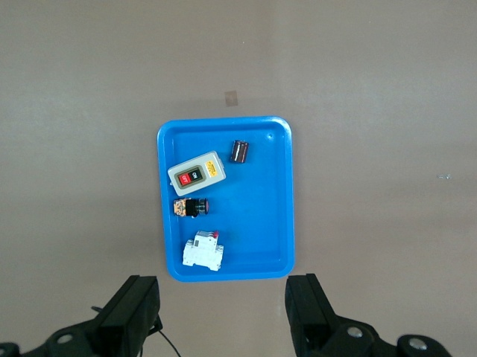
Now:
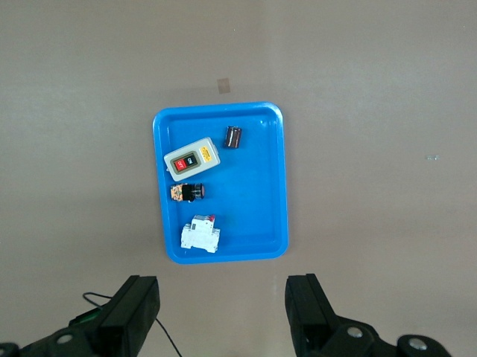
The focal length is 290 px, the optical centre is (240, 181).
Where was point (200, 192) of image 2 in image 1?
[204, 207]
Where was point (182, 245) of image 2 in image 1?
[184, 262]
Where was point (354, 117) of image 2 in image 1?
[364, 133]
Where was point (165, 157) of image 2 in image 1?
[169, 170]
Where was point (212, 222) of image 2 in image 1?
[215, 239]
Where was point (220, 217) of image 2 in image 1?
[224, 233]
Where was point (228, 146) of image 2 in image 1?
[234, 161]
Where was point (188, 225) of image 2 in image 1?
[191, 242]
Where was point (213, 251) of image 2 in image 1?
[216, 268]
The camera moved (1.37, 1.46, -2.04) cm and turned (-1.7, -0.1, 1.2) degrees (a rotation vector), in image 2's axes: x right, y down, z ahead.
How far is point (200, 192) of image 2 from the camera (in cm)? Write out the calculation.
Match in image 1: (204, 207)
Lens distortion: small
With the camera's turn undone = (204, 207) rotated by (1.7, 0.1, -1.2) degrees = (205, 199)
Disparity in y = 199 - 192 = 7 px, too small to triangulate
Depth by eye ≈ 60.3 cm
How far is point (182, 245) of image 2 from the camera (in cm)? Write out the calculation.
Match in image 1: (184, 262)
Lens distortion: small
With the camera's turn undone = (184, 262) rotated by (1.7, 0.1, -1.2) degrees = (187, 254)
Disparity in y = 254 - 245 = 9 px, too small to triangulate
Depth by eye ≈ 60.8 cm
